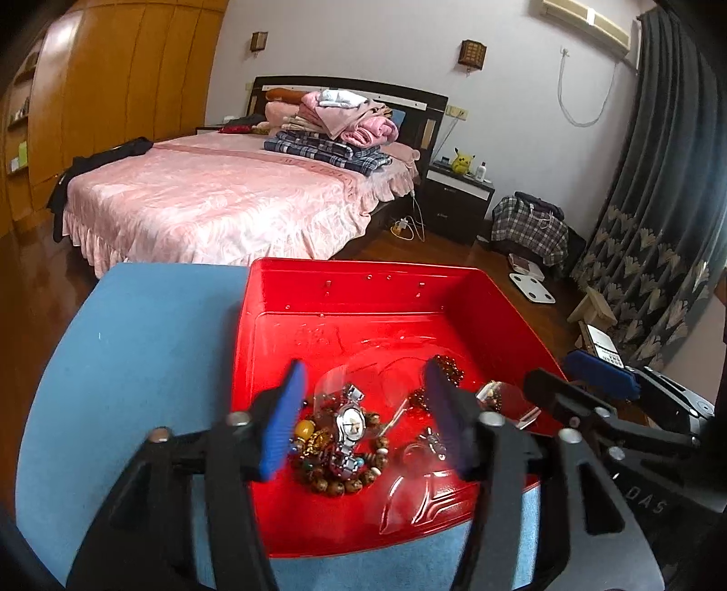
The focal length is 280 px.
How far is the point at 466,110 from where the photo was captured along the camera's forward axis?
1706mm

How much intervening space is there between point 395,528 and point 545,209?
84.69 inches

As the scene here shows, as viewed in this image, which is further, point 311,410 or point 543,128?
point 543,128

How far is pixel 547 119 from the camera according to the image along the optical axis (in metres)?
1.470

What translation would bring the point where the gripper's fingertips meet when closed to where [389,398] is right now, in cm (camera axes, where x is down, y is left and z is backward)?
(4.9, -2.0, -9.2)

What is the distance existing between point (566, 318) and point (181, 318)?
1877 millimetres

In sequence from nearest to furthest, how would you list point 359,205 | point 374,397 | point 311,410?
1. point 311,410
2. point 374,397
3. point 359,205

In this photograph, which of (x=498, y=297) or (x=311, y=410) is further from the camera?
(x=498, y=297)

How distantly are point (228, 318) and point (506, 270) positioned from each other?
187.1 cm

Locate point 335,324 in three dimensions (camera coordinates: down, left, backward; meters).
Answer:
(0.027, 0.030, -0.282)

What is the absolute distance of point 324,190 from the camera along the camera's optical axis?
2.875 feet

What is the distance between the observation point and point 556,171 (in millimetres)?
1659

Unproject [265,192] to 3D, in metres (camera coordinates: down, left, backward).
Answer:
(-0.293, 0.278, -0.703)

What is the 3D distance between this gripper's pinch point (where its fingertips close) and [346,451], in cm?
7.2

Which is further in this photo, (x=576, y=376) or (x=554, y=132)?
(x=554, y=132)

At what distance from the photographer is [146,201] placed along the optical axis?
0.525 metres

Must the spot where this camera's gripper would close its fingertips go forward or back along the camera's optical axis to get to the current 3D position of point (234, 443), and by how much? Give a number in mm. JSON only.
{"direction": "back", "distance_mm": 68}

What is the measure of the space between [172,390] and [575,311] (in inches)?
71.97

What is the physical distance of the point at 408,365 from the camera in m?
0.259

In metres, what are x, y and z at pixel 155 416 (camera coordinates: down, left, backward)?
(0.091, 0.162, -0.155)

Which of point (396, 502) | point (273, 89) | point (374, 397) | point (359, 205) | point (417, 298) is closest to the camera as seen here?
point (396, 502)

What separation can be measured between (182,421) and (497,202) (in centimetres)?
236.1

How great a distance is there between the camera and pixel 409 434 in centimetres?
19.8

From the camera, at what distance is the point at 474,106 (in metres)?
1.665

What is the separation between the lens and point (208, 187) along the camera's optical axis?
65.0 centimetres

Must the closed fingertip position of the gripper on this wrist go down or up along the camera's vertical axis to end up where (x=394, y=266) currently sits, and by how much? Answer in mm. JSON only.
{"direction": "up", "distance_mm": 66}

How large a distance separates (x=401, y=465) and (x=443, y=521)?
0.179 ft
